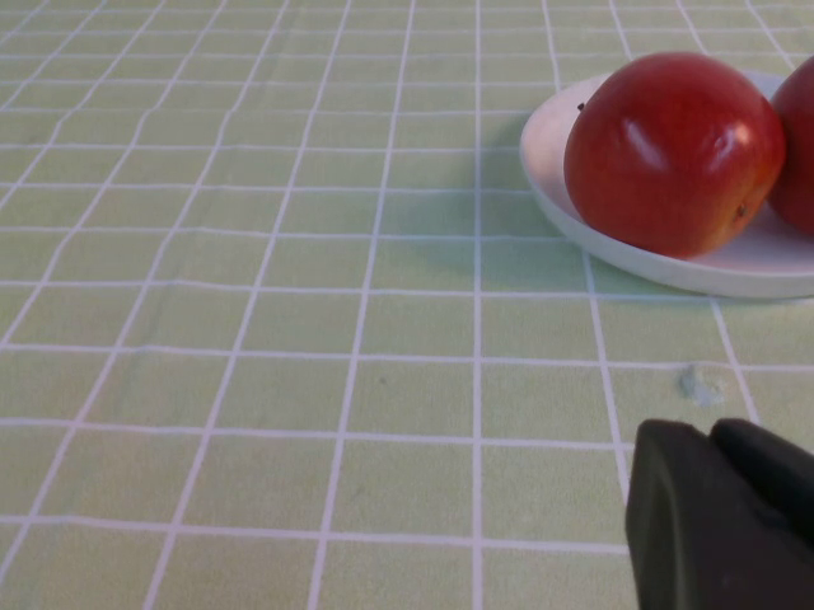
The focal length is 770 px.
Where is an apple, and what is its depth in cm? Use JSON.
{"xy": [677, 145], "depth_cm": 28.5}
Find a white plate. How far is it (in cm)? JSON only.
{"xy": [767, 263], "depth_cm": 32.7}
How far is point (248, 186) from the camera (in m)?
0.398
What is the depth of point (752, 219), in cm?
31.7
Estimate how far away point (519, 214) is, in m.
0.369
